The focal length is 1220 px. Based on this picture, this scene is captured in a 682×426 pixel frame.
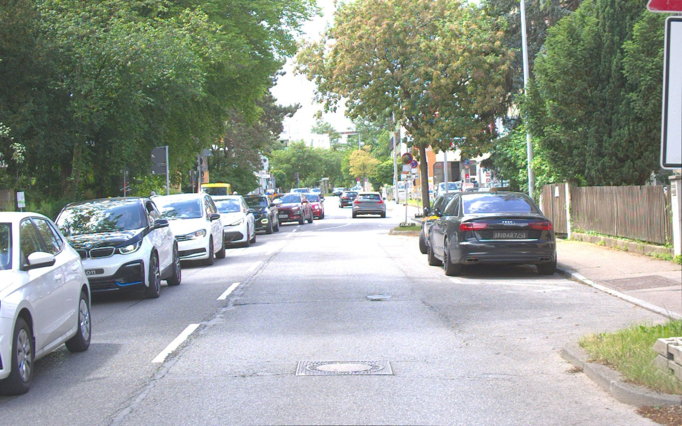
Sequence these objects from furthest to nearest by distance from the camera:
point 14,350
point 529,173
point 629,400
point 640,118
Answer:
point 529,173
point 640,118
point 14,350
point 629,400

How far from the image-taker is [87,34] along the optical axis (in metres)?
40.0

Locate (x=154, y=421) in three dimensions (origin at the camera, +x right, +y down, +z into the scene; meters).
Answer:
(-1.27, 1.45, 8.36)

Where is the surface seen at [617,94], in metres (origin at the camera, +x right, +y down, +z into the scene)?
(6.56, -2.66, 28.70)

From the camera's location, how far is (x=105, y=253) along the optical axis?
17830mm

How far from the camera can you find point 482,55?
37.3 m

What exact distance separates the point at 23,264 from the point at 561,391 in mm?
4473

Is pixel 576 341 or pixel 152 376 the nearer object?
pixel 152 376

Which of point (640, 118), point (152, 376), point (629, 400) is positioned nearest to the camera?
point (629, 400)

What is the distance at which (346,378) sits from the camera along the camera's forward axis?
9.78 metres

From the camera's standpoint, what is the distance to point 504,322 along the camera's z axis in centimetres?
1402

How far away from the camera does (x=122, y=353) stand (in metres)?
12.1

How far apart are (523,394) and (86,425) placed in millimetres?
3133

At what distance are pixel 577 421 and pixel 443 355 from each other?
3.17 metres

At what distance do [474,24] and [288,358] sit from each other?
27396mm

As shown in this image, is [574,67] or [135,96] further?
[135,96]

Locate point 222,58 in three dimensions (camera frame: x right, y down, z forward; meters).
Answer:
(-4.77, -6.13, 50.11)

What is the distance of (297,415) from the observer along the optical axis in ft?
27.2

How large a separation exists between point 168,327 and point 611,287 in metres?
7.42

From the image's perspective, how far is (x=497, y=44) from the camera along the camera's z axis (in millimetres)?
38120

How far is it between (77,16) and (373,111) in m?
11.4

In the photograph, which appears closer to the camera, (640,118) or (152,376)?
(152,376)

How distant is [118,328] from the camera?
14.4 m
